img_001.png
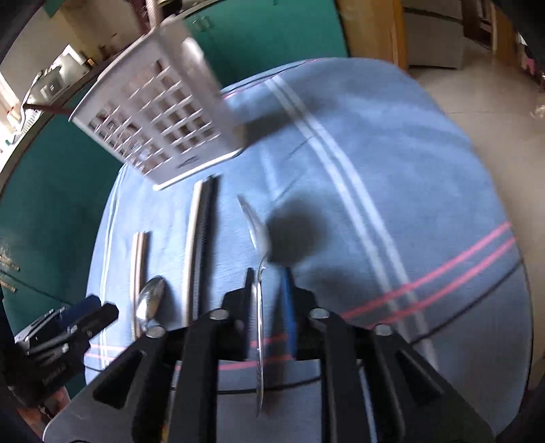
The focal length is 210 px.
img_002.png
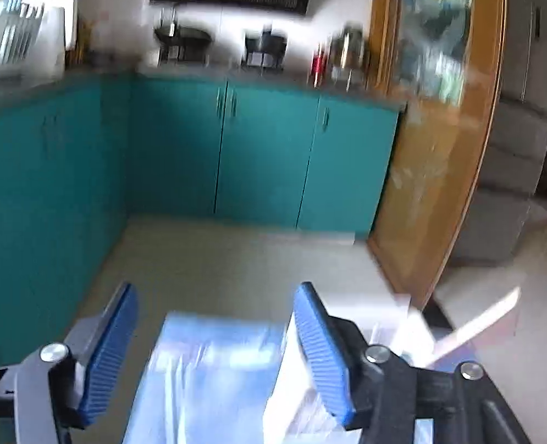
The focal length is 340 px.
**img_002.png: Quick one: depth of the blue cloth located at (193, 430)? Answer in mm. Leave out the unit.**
334

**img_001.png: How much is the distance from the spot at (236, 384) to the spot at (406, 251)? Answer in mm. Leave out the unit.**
153

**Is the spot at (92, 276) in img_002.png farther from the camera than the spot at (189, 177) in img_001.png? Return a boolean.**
True

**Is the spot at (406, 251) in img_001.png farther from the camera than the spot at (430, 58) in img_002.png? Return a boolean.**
False

